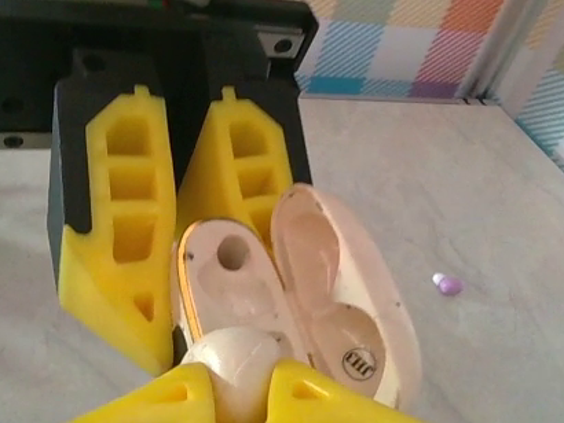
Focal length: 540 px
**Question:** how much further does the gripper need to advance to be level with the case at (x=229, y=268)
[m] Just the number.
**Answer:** 0.035

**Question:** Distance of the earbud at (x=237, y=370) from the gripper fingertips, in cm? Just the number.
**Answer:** 1.0

